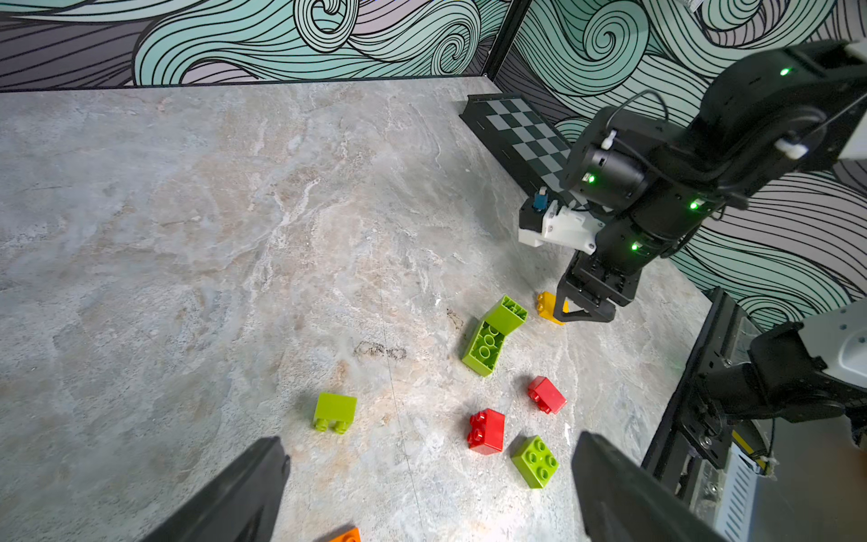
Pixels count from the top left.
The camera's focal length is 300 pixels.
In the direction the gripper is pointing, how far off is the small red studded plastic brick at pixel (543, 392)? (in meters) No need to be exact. 0.18 meters
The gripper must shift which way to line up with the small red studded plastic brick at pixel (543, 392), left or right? right
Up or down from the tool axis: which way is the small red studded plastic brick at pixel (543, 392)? down
